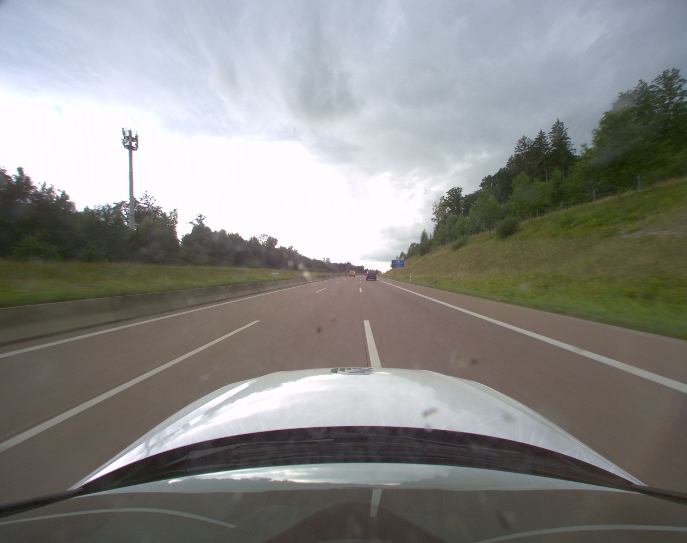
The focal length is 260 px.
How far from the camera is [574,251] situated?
1907 cm

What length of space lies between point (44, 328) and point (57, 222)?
5256cm

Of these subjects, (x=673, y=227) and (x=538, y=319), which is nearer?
(x=538, y=319)

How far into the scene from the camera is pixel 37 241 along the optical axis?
108 feet

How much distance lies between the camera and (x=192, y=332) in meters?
6.78

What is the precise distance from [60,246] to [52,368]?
53.1m

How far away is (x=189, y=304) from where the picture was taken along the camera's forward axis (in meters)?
12.1

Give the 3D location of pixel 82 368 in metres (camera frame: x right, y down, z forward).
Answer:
(-4.35, 1.59, 4.21)

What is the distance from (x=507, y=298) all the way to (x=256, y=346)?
1255 cm

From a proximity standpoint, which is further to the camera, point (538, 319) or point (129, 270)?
point (129, 270)

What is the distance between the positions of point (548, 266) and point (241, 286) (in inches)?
879

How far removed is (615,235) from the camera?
58.8 ft

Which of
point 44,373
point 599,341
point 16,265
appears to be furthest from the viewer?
point 16,265

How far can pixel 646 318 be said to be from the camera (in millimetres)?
7448

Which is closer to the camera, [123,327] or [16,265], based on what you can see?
[123,327]

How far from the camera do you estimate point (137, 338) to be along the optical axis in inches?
241

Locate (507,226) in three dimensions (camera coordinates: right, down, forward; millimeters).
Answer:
(22338, -6037, 36151)

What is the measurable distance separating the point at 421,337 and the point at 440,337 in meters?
0.43

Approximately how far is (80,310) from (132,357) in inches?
186

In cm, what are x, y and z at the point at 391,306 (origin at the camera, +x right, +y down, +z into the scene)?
(193, 158, 1140)

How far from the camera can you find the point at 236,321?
818 centimetres

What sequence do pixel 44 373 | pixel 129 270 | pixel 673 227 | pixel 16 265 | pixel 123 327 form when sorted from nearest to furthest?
1. pixel 44 373
2. pixel 123 327
3. pixel 673 227
4. pixel 16 265
5. pixel 129 270

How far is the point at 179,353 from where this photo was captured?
490 centimetres
